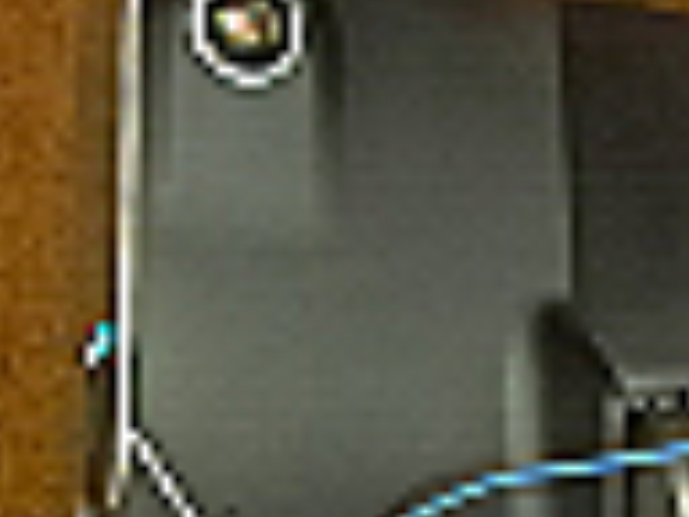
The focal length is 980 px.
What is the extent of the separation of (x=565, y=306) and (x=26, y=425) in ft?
1.38

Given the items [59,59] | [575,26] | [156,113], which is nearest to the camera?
[156,113]

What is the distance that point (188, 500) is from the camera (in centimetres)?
44.2

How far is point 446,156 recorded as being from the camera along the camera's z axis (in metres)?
0.50

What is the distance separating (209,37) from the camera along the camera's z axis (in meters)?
0.48

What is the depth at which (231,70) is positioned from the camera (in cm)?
48.1

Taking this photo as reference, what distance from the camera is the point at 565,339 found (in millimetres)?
486

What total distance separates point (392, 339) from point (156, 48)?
6.89 inches

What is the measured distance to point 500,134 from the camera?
511 millimetres

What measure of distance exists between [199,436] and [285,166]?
0.440 ft

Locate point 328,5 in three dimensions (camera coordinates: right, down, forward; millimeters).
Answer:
(-6, -126, 506)

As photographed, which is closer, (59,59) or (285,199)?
(285,199)

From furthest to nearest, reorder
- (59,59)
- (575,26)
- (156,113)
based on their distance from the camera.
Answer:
(59,59)
(575,26)
(156,113)

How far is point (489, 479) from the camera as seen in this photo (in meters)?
0.44

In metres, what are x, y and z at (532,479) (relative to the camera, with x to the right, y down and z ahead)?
(0.090, 0.105, 0.450)

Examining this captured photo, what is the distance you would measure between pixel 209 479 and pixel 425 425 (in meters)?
0.10

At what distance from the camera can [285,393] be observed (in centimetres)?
46.1

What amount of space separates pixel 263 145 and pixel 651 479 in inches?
9.45

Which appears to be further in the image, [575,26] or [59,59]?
[59,59]

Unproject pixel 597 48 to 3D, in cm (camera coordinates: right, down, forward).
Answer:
(15.3, -12.6, 58.6)

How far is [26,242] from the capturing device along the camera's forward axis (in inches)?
29.05
